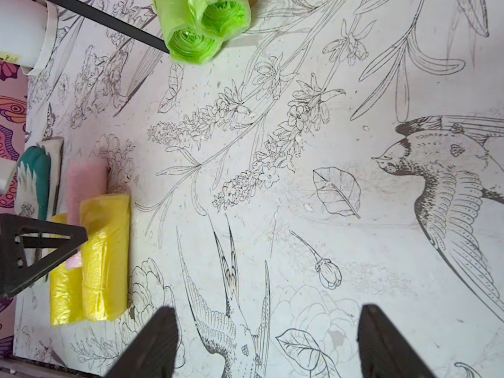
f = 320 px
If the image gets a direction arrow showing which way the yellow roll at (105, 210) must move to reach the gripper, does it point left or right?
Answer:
right
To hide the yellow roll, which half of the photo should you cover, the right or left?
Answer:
left
